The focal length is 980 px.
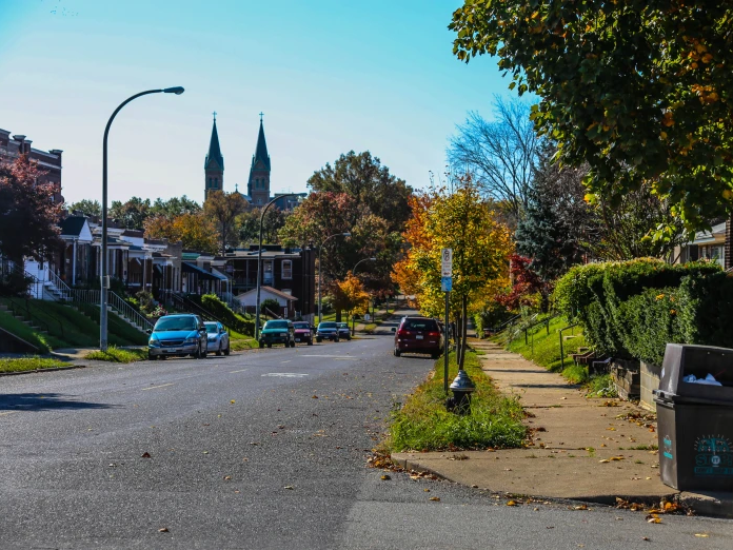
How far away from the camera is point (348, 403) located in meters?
17.8

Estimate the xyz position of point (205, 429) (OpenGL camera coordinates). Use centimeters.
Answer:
(-216, -208, -1322)

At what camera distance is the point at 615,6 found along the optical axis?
38.0ft

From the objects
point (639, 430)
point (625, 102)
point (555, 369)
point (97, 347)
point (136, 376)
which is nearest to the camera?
point (625, 102)

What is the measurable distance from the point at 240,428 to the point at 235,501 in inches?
196

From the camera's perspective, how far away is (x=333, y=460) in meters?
11.0

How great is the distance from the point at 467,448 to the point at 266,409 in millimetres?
5186

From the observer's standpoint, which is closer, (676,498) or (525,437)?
(676,498)

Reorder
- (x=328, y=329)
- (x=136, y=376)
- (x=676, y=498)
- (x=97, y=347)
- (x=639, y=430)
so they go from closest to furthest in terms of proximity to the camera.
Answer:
(x=676, y=498), (x=639, y=430), (x=136, y=376), (x=97, y=347), (x=328, y=329)

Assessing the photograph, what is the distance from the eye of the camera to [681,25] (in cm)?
1218

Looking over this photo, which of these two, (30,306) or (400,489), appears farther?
(30,306)

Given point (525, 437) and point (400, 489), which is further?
point (525, 437)

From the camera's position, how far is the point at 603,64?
11.3 meters

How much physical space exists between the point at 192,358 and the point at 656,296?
24.5 meters

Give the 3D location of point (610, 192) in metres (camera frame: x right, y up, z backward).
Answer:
(3.21, 1.09, -12.88)

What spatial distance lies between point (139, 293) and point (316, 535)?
167 ft

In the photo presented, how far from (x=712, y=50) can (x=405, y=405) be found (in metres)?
7.73

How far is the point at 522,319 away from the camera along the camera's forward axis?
54031 mm

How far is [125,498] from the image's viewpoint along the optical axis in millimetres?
8446

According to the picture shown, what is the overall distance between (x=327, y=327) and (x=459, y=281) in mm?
42157

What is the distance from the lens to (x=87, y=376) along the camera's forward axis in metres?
23.5

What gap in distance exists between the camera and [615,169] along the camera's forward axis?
39.7 feet

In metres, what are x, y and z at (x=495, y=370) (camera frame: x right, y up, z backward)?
(3.86, -2.85, -29.27)
